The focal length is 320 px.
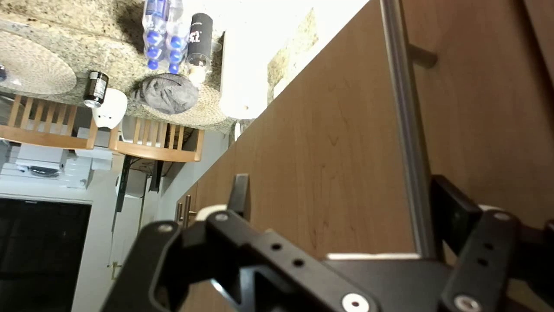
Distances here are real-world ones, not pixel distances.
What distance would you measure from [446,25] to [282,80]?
976 millimetres

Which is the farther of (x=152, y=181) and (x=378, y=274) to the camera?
(x=152, y=181)

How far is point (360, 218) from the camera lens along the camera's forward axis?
0.230 m

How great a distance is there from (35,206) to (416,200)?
5193mm

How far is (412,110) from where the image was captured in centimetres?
15.1

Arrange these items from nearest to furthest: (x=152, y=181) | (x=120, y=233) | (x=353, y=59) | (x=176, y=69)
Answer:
(x=353, y=59), (x=176, y=69), (x=152, y=181), (x=120, y=233)

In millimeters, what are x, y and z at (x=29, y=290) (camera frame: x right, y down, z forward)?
(-2993, 1604, 3806)

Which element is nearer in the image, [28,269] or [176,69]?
[176,69]

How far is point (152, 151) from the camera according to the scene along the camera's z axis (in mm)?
1711

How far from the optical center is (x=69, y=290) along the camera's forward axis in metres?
3.904

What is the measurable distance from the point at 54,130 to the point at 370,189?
1838 mm

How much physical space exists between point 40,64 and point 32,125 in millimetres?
635

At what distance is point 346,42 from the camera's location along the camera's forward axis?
281mm

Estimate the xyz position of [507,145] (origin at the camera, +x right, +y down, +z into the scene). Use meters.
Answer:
(0.107, -0.005, 0.149)

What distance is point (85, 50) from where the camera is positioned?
1033mm

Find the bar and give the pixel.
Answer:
(407, 117)

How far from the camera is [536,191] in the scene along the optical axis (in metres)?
0.135

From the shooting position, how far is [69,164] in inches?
166.55
